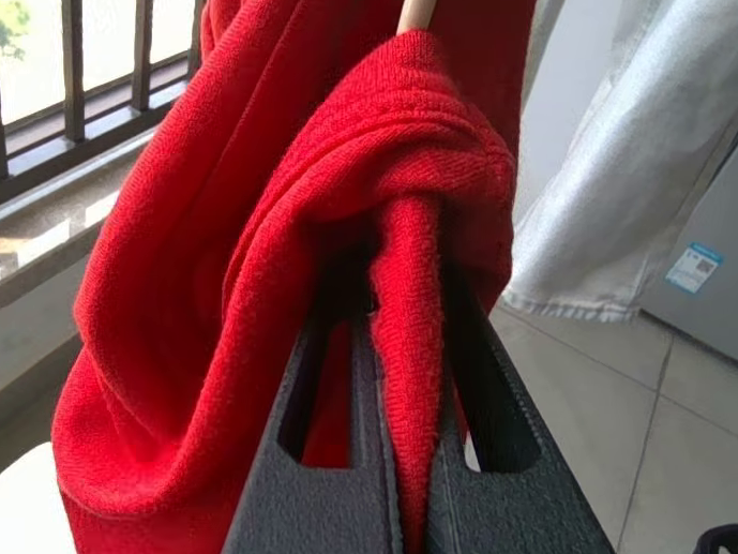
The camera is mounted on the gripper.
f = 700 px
Does the spot at (711,469) fall at a range of less than 20 inches from the camera?
No.
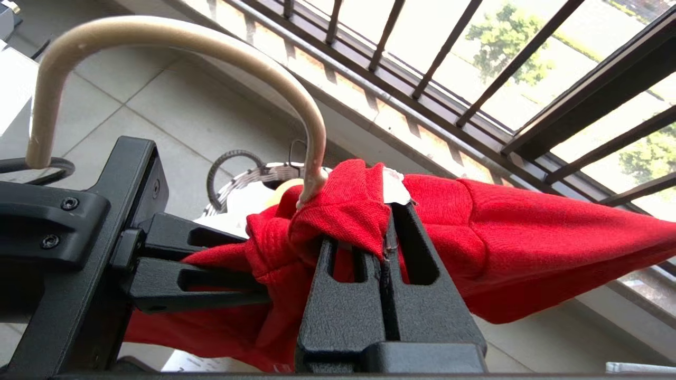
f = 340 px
Does the spot at (215,21) fall at a range of less than 60 inches from the camera?
Yes.
